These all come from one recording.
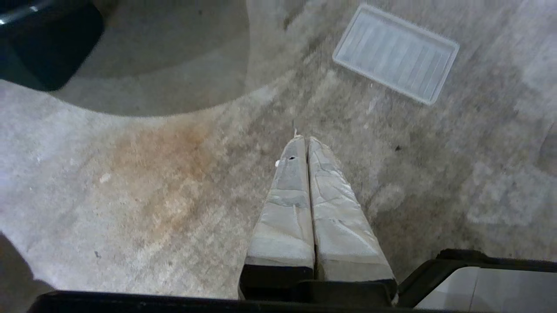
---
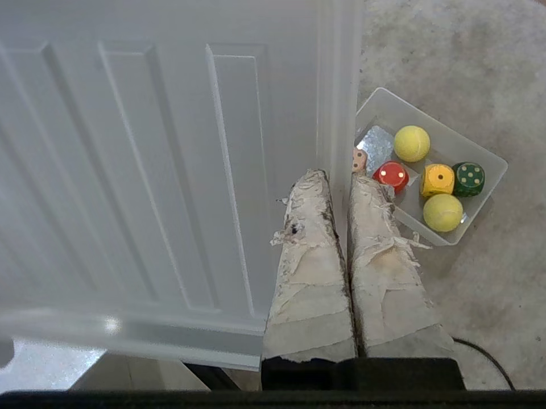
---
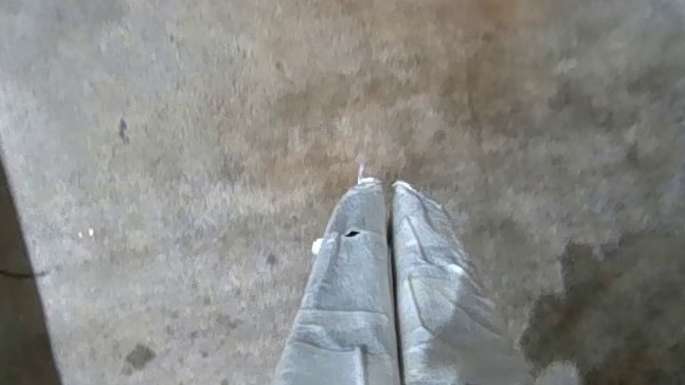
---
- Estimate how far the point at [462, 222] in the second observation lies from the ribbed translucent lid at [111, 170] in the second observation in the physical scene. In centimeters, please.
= 58.7
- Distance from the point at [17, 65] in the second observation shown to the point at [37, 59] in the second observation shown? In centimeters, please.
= 0.9
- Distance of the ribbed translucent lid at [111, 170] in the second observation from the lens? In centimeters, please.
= 15.9
